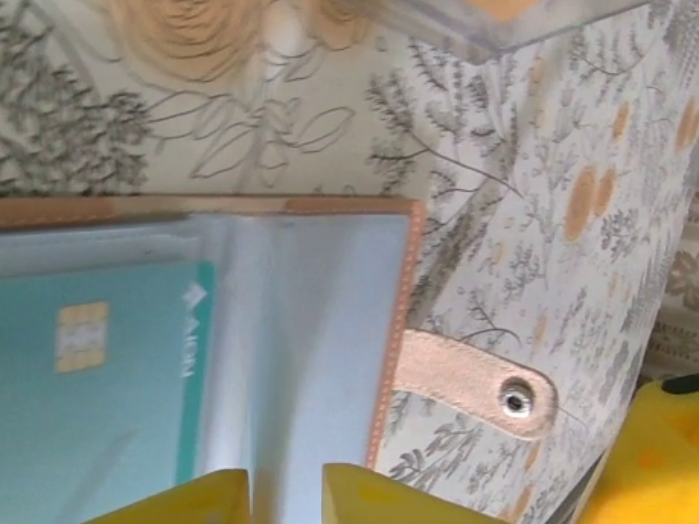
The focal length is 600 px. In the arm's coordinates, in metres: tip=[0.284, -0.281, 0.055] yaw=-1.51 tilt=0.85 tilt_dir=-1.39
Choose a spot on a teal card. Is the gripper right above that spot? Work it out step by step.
Teal card: at (28, 415)
Spot straight below the gripper: (152, 414)
Error right in the picture: about -0.023 m
Error up in the picture: about 0.011 m
Picture right, in the arm's axes = (cos(yaw), sin(yaw)) = (cos(-1.51), sin(-1.51)) = (0.061, -0.998)
Picture up, in the arm's axes = (-sin(yaw), cos(yaw)) = (0.998, 0.061)
Move = error right * picture right + error up * picture up = -0.023 * (0.061, -0.998) + 0.011 * (0.998, 0.061) = (0.010, 0.024) m
Goal = tip + move = (0.284, -0.281) + (0.010, 0.024) = (0.294, -0.257) m
Distance to move = sqrt(0.010^2 + 0.024^2) = 0.026 m
Lined up (within 0.02 m)? 0.026 >= 0.02, so no
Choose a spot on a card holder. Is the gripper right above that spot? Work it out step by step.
Card holder: at (302, 204)
Spot straight below the gripper: (152, 414)
Error right in the picture: about 0.047 m
Error up in the picture: about 0.032 m
Picture right, in the arm's axes = (cos(yaw), sin(yaw)) = (cos(-1.51), sin(-1.51)) = (0.061, -0.998)
Picture up, in the arm's axes = (-sin(yaw), cos(yaw)) = (0.998, 0.061)
Move = error right * picture right + error up * picture up = 0.047 * (0.061, -0.998) + 0.032 * (0.998, 0.061) = (0.035, -0.045) m
Goal = tip + move = (0.284, -0.281) + (0.035, -0.045) = (0.319, -0.326) m
Distance to move = sqrt(0.035^2 + (-0.045)^2) = 0.057 m
Lined up (within 0.02 m)? 0.057 >= 0.02, so no
